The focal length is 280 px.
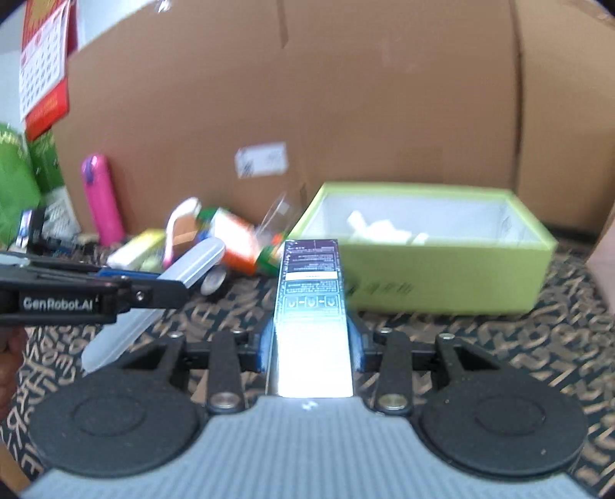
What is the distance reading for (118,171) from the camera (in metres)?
0.480

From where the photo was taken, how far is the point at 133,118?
1.361 ft

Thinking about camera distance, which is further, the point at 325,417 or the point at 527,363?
the point at 527,363

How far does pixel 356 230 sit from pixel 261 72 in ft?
0.857

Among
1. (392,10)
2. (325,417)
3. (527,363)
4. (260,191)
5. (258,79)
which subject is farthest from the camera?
(260,191)

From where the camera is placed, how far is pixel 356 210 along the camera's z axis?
40.8 cm

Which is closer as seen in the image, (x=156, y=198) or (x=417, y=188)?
(x=417, y=188)

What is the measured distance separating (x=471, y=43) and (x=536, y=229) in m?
0.260

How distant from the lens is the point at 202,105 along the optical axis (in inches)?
15.21

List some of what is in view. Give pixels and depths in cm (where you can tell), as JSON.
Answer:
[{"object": "pink bottle", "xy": [102, 200], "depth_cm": 47.3}, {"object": "large cardboard box", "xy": [307, 96], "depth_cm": 35.5}, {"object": "green box", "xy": [461, 276], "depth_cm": 25.2}, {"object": "case", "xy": [180, 276]}, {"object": "dark purple carton", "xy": [311, 291], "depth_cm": 13.4}]

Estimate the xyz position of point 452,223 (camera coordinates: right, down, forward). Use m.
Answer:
(0.209, -0.038, 0.381)

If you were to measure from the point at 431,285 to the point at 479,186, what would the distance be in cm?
21.5

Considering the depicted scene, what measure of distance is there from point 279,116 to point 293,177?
9.5 centimetres

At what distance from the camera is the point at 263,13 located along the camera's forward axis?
0.970 ft

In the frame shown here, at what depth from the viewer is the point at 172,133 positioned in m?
0.419

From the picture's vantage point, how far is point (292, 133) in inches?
15.25

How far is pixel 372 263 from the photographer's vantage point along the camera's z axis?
0.885 ft

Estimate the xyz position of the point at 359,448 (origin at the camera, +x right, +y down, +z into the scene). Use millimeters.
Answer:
(9, 37, 43)
